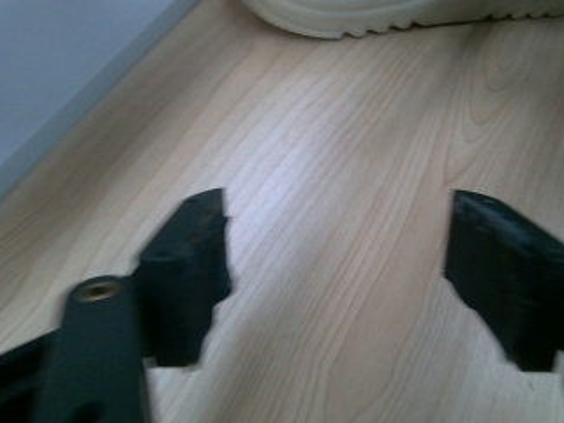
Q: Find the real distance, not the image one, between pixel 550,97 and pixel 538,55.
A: 3.5 centimeters
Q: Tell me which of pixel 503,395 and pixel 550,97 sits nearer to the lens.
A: Pixel 503,395
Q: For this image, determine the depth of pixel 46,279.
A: 15.3 centimeters
